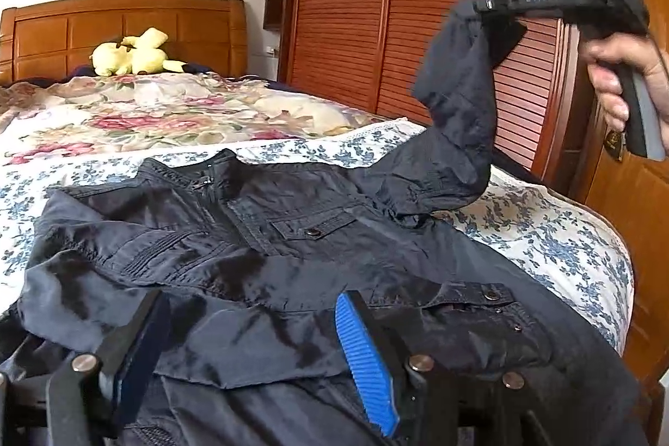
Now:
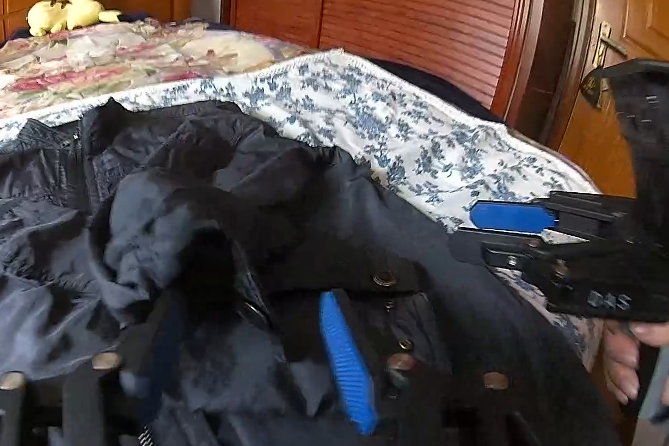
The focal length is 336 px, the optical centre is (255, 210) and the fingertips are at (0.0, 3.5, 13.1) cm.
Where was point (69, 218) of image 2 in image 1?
[244, 252]
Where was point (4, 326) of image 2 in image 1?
[224, 341]
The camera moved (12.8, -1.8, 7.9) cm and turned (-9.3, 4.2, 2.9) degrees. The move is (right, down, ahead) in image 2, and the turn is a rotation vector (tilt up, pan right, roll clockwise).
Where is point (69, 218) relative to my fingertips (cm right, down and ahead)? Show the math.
In image 1: (244, 252)
Lens distortion: too large to triangulate
Depth by eye: about 26.0 cm
Right of the camera: about -16.2 cm
Down from the camera: about 0.7 cm
From the fingertips = (right, down, depth) - fingertips = (-16.2, 0.7, 26.0) - (0.0, 3.5, 13.1) = (-16.2, -2.8, 12.9) cm
Would the fingertips close on that exact spot? no
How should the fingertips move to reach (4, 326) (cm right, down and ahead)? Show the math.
In image 1: (224, 341)
Lens distortion: too large to triangulate
Depth by eye: about 16.5 cm
Right of the camera: about -16.6 cm
Down from the camera: about 7.7 cm
From the fingertips = (right, down, depth) - fingertips = (-16.6, 7.7, 16.5) - (0.0, 3.5, 13.1) = (-16.6, 4.2, 3.4) cm
Would the fingertips close on that exact spot? no
